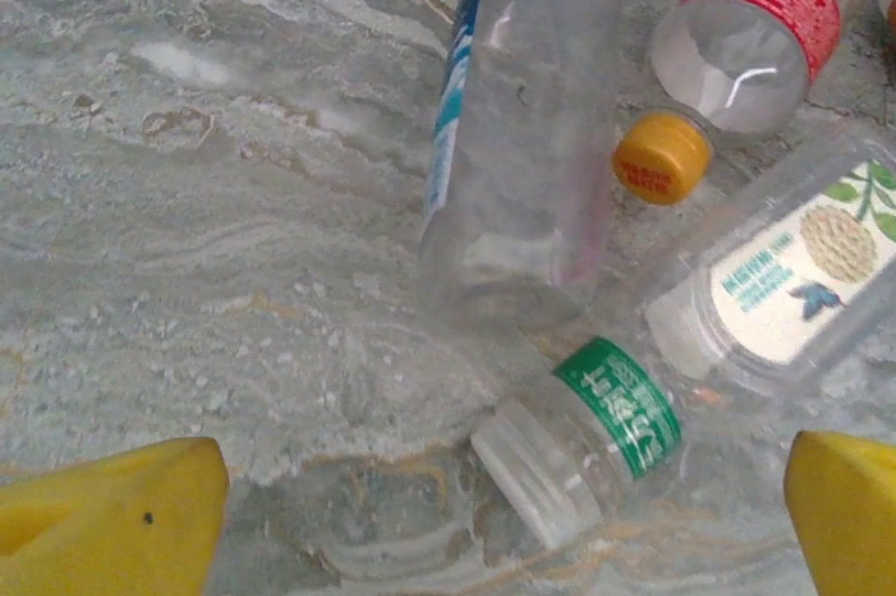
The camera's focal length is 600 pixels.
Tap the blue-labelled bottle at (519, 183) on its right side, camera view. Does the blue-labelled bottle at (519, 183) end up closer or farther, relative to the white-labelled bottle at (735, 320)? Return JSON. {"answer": "farther"}
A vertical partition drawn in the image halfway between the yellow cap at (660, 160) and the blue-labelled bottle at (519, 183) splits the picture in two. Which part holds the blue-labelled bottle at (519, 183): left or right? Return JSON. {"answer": "left"}
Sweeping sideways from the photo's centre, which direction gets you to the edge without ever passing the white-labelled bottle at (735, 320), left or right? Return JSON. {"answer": "left"}
